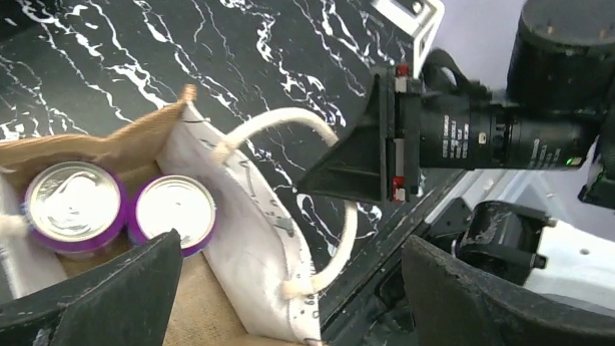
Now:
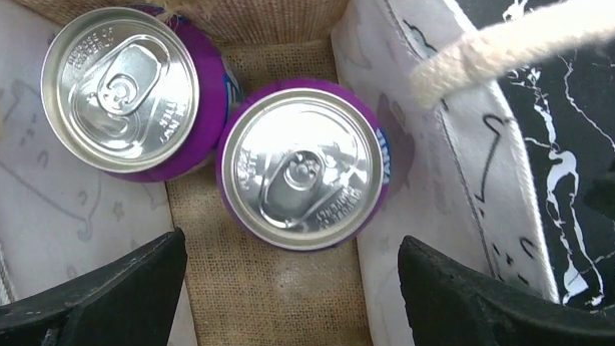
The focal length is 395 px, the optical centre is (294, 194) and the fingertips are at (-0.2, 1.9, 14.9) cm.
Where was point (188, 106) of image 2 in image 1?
[112, 199]
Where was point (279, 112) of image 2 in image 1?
[159, 190]
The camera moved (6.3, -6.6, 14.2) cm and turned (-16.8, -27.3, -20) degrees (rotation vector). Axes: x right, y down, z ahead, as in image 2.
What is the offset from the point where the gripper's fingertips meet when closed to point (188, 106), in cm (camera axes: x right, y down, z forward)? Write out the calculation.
Match in image 1: (112, 199)
Lens distortion: small
Without the rotation = (112, 199) rotated by (16.8, 27.3, 20) degrees = (334, 56)
Parallax in x = 334 - 188 = 146 px
Pixels from centre = 334 - 294 = 40 px
Depth = (focal length × move right - pixels from centre × move ahead) / parallax = (395 × 6.3 - 40 × 14.2) / 146 = (2488.5 - 568) / 146 = 1920.5 / 146 = 13.2 cm
Right of the camera = (x - centre x) × depth / focal length = (188 - 294) × 13.2 / 395 = -3.5 cm
Down from the camera = (y - centre y) × depth / focal length = (106 - 194) × 13.2 / 395 = -2.9 cm
Offset = (right, down, depth) - fingertips = (-3.5, -2.9, 13.2) - (-0.2, 1.9, 14.9) = (-3.3, -4.8, -1.7) cm
If I closed now, would that point be between the fingertips? no
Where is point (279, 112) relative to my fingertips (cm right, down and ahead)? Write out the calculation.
Match in image 1: (159, 190)
Lens distortion: small
Without the rotation = (159, 190) rotated by (16.8, 27.3, 20) degrees = (379, 59)
Parallax in x = 379 - 279 = 100 px
Pixels from centre = 379 - 294 = 85 px
Depth = (focal length × move right - pixels from centre × move ahead) / parallax = (395 × 6.3 - 85 × 14.2) / 100 = (2488.5 - 1207) / 100 = 1281.5 / 100 = 12.8 cm
Right of the camera = (x - centre x) × depth / focal length = (279 - 294) × 12.8 / 395 = -0.5 cm
Down from the camera = (y - centre y) × depth / focal length = (112 - 194) × 12.8 / 395 = -2.7 cm
Offset = (right, down, depth) - fingertips = (-0.5, -2.7, 12.8) - (-0.2, 1.9, 14.9) = (-0.3, -4.6, -2.1) cm
If I closed now, would that point be between the fingertips? no
